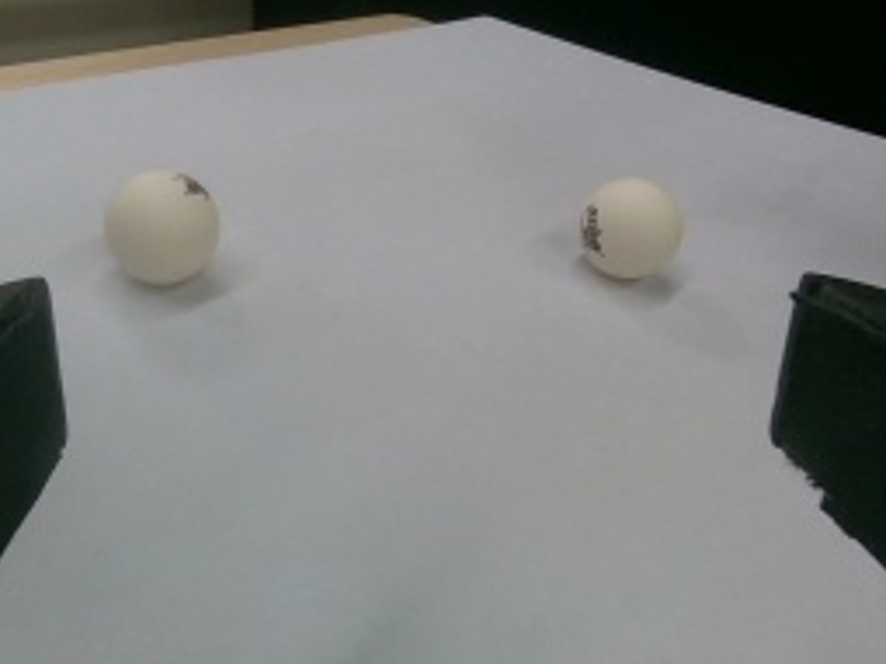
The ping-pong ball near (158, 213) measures 37 millimeters across.
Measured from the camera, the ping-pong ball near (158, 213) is 249 millimeters away.
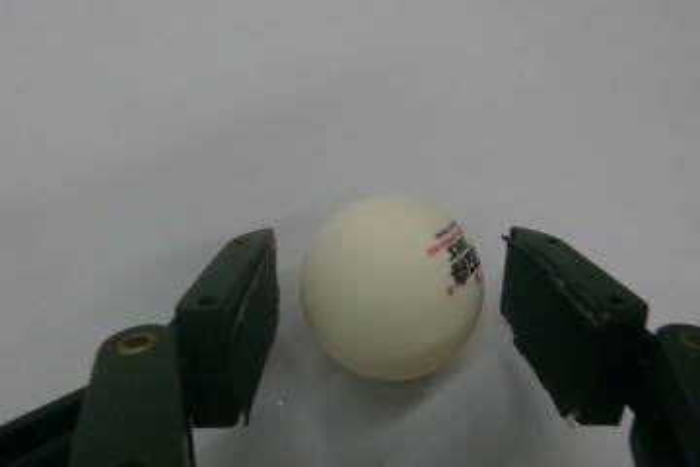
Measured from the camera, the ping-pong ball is 78 millimeters away.
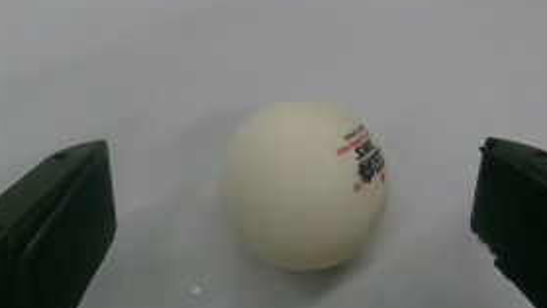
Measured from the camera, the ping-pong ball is 86 millimeters away.
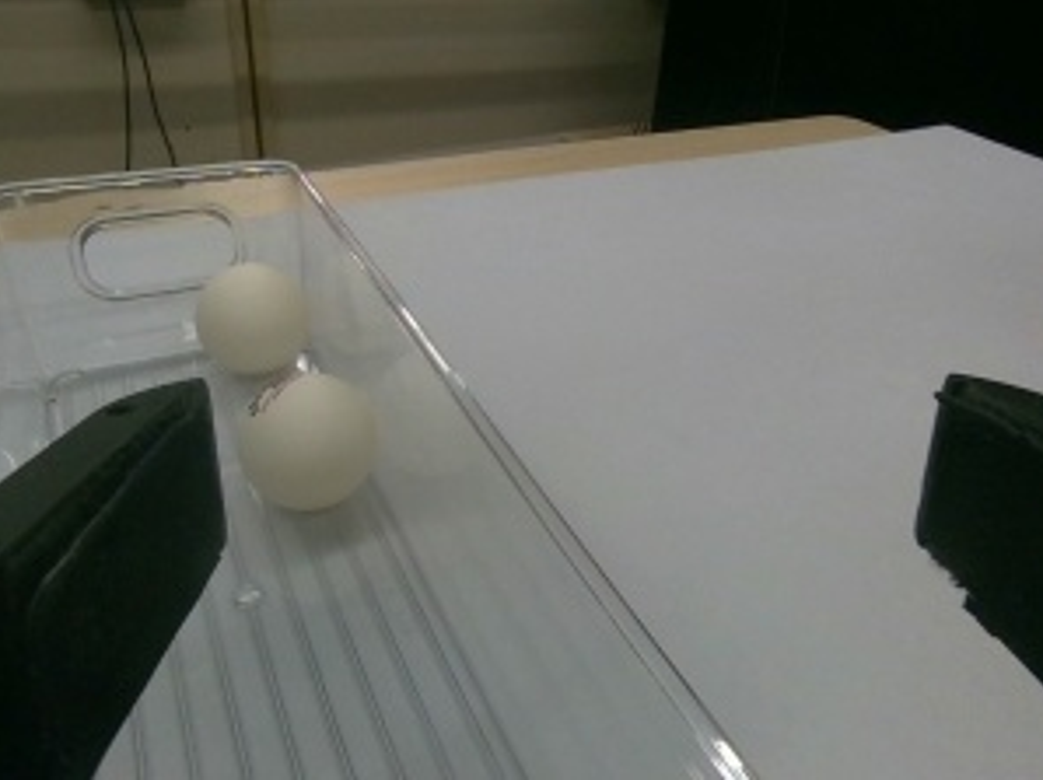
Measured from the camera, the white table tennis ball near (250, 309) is 268 millimeters away.
